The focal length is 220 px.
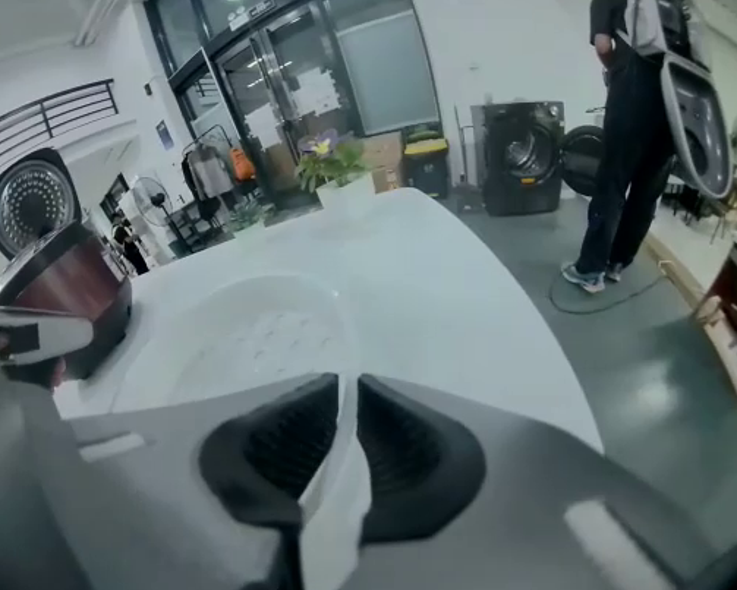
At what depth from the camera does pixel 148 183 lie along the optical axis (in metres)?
2.34

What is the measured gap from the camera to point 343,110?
199.9 cm

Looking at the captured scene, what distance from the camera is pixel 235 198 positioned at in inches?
127.49

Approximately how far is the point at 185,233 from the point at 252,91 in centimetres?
257.9

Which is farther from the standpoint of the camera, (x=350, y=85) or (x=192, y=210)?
(x=192, y=210)

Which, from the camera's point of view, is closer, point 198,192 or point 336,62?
point 336,62

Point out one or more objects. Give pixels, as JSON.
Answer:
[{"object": "person", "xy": [633, 111]}]

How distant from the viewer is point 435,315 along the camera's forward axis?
0.18 m

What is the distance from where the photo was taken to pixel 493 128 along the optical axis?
1134mm

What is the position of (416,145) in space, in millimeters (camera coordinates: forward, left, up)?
(1860, -500, 1443)

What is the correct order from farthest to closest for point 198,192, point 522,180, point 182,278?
point 198,192 > point 522,180 > point 182,278

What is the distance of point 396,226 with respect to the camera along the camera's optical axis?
29.9 centimetres

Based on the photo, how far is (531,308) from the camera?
0.510ft

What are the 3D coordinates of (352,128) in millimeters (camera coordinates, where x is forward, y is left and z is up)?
(2127, 157, 1923)

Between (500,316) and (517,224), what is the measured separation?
1.70 metres

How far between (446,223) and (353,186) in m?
0.14

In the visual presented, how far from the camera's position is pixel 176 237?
3.04 metres

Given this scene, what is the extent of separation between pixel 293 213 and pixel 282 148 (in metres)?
0.91
